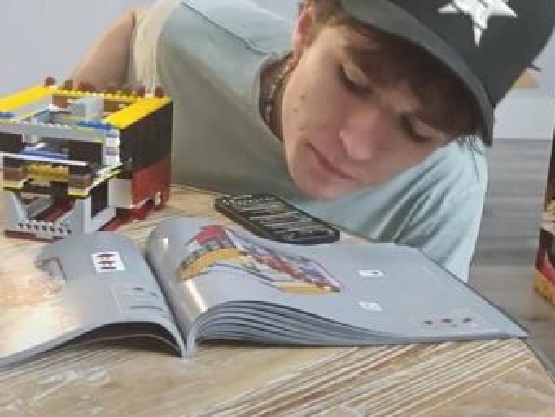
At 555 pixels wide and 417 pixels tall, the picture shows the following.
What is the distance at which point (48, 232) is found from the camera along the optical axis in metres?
0.88

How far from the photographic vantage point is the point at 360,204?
3.57 ft

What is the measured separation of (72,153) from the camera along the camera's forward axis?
2.80 feet

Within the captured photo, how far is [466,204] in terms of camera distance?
1.06 meters

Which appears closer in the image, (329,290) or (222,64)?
(329,290)

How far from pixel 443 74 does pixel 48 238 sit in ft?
1.48

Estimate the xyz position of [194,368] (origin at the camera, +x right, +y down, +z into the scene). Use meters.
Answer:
(-0.06, 0.11, 0.66)

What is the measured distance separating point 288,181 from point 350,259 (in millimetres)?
229

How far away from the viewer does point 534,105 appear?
2.72 metres

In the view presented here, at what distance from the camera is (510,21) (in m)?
0.60

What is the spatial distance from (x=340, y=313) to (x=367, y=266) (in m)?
0.12

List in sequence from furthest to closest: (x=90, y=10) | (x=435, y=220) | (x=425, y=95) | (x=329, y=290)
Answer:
(x=90, y=10), (x=435, y=220), (x=329, y=290), (x=425, y=95)

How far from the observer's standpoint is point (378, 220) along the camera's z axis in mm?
1100

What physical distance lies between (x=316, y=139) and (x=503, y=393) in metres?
0.22

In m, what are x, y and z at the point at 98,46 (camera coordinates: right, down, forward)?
(-0.27, -0.24, 1.37)

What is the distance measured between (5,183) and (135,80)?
1.53ft

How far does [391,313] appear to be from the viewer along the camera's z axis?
2.48 ft

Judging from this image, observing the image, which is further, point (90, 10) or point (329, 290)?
point (90, 10)

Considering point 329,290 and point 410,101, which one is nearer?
point 410,101

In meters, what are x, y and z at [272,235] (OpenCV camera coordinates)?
(-0.01, 0.03, 0.91)

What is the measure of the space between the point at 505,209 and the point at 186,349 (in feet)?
5.91

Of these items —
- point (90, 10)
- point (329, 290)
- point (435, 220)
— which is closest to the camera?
point (329, 290)

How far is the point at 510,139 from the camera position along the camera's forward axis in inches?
106
